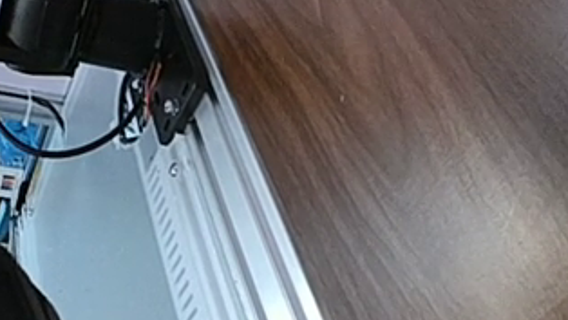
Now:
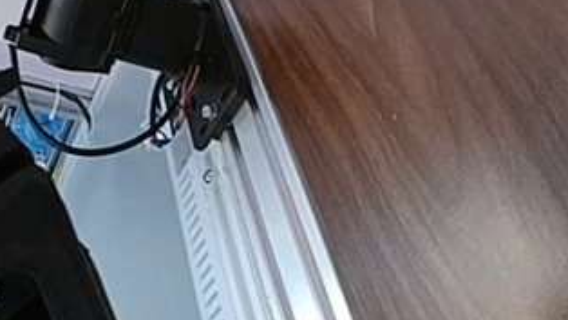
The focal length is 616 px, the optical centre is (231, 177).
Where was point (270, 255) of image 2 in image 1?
[235, 241]
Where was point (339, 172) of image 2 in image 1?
[293, 155]
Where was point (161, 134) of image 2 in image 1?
[129, 131]
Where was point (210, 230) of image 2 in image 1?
[179, 221]
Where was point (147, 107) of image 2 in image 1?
[115, 106]
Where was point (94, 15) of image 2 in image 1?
[54, 20]
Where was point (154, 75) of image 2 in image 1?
[120, 74]
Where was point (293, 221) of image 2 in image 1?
[255, 206]
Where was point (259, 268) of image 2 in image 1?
[226, 254]
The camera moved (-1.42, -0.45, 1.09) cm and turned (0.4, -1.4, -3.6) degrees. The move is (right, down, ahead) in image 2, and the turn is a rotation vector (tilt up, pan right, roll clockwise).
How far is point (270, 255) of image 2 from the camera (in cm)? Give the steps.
Same point in image 1: (235, 241)
Lens distortion: small
With the camera's turn undone = (235, 241) rotated by (-0.4, 1.4, 3.6) degrees = (246, 246)
Shift in x = 246 − 270 = -24 px
Pixels from centre = 246 − 231 = 15 px
Depth = (focal length × move right − pixels from centre × move ahead) / shift = (616 × (-1.42) − 15 × 1.09) / (-24) = (-874.72 − 16.35) / (-24) = -891.07 / (-24) = 37.1 cm
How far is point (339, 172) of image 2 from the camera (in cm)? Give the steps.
Same point in image 1: (293, 155)
Lens distortion: small
With the camera's turn undone = (293, 155) rotated by (-0.4, 1.4, 3.6) degrees = (309, 164)
Shift in x = 309 − 339 = -30 px
Pixels from centre = 309 − 231 = 78 px
Depth = (focal length × move right − pixels from centre × move ahead) / shift = (616 × (-1.42) − 78 × 1.09) / (-30) = (-874.72 − 85.02) / (-30) = -959.74 / (-30) = 32.0 cm
